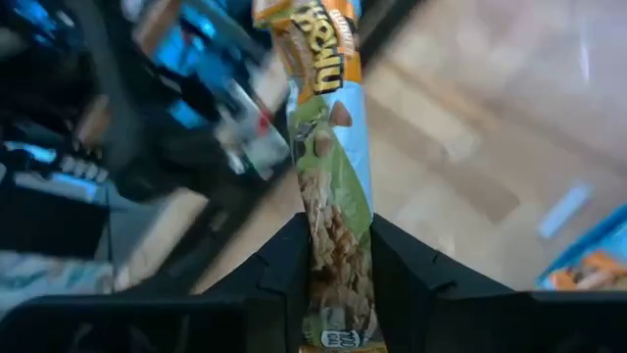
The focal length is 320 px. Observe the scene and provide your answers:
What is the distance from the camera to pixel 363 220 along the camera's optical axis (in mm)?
86

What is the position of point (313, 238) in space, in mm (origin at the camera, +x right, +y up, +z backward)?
(0, -17, -87)

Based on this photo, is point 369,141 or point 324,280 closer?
point 324,280

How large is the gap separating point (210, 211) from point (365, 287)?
363 mm

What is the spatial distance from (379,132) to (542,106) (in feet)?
0.422

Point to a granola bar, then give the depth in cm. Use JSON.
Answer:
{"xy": [328, 147], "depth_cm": 8.6}

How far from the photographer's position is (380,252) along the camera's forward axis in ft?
0.273

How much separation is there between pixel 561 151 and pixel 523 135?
0.083 ft

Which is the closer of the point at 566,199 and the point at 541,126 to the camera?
the point at 566,199

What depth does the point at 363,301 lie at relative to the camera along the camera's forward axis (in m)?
0.085

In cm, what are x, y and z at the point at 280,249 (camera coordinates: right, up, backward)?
(-0.7, -1.8, -7.7)

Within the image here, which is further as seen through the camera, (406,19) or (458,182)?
(406,19)

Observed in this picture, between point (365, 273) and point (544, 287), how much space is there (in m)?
0.144

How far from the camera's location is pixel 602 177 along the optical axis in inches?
7.45

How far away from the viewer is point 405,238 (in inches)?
3.24

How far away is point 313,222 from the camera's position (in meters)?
0.087

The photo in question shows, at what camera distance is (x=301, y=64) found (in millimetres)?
88

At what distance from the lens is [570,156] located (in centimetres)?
20.3
